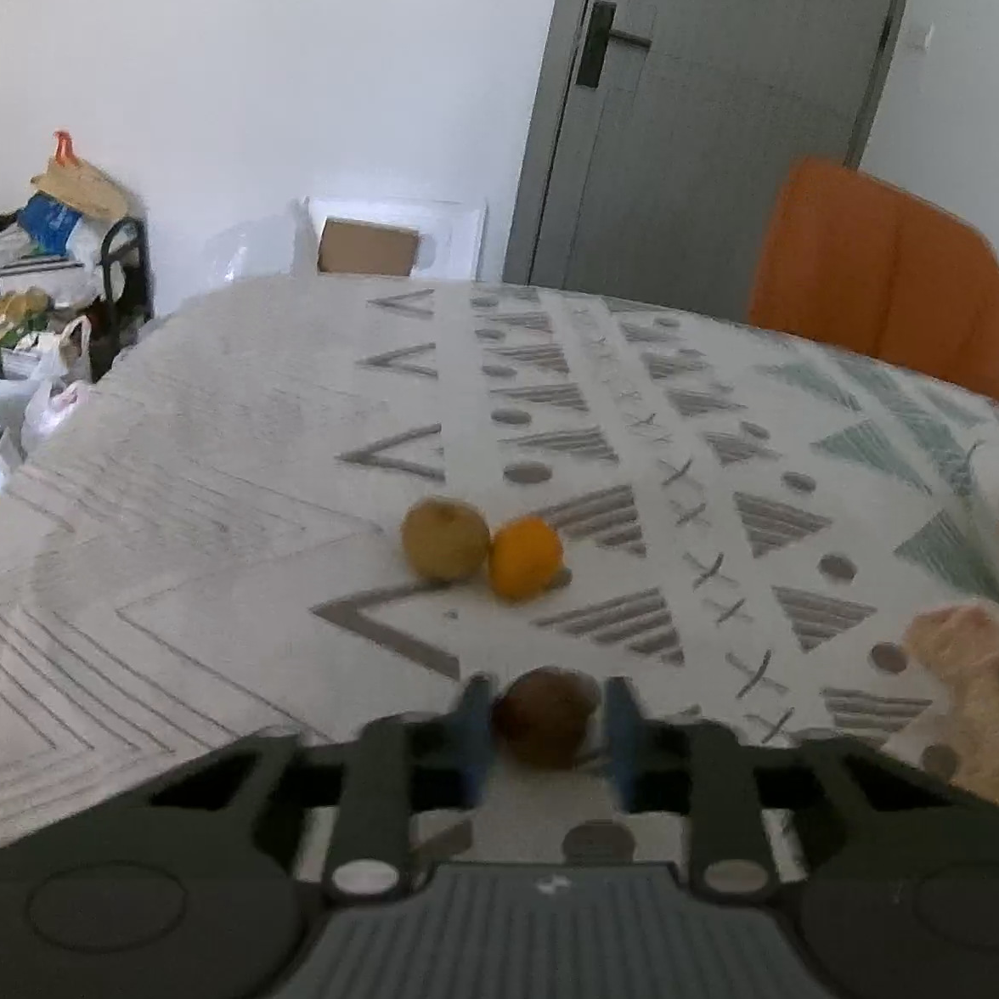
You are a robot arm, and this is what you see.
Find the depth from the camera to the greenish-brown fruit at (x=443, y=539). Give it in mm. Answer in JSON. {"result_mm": 194}
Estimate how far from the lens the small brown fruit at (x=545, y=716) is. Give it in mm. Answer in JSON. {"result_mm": 140}
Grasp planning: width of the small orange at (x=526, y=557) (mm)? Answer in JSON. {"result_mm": 24}
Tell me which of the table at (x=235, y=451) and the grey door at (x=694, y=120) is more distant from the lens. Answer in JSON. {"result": "grey door"}
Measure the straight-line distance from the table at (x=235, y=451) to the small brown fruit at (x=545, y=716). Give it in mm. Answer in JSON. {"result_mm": 175}
